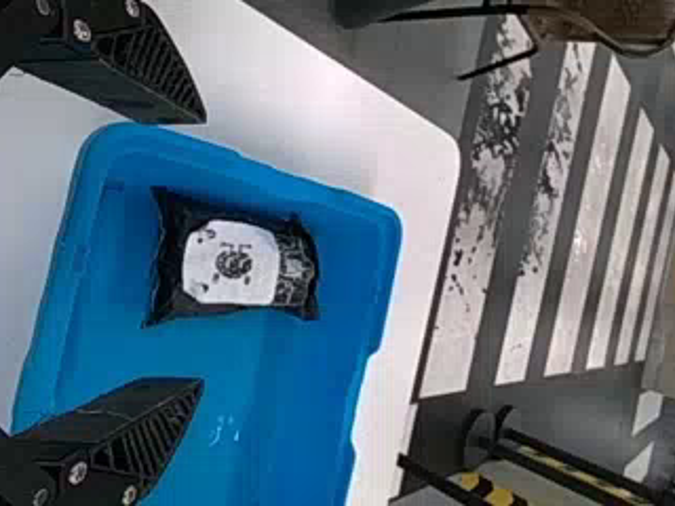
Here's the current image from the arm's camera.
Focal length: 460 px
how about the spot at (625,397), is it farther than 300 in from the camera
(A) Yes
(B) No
B

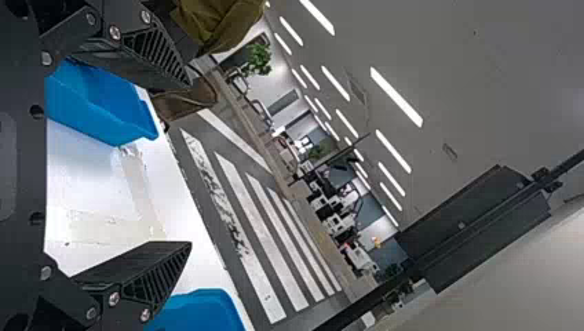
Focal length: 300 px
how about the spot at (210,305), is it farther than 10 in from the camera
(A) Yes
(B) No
A

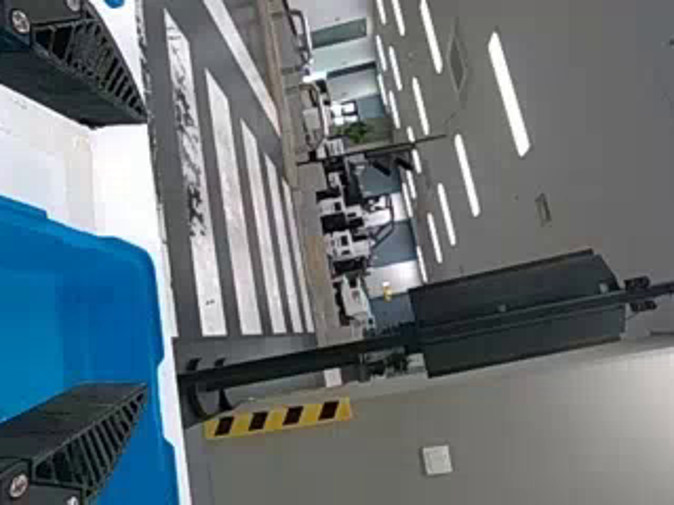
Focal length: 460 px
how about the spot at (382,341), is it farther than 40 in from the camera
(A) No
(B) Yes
B

